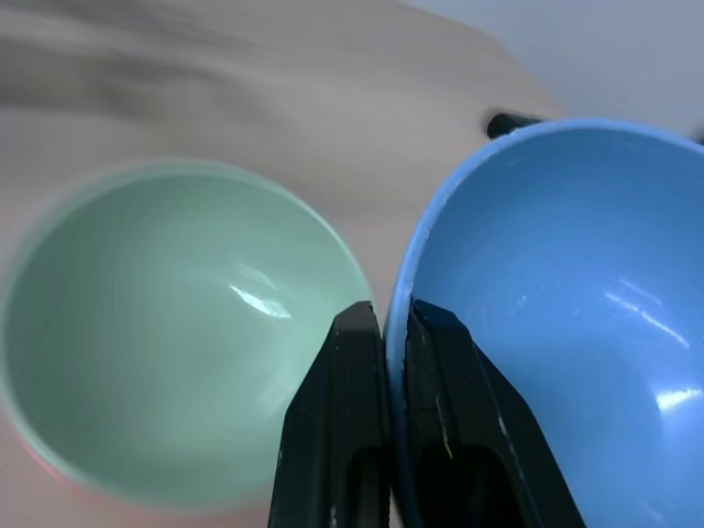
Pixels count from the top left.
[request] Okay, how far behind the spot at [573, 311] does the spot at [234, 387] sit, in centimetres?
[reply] 6.0 centimetres
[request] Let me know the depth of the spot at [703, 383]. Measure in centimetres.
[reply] 13.7 centimetres
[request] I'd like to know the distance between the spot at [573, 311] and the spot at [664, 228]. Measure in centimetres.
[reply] 3.7 centimetres
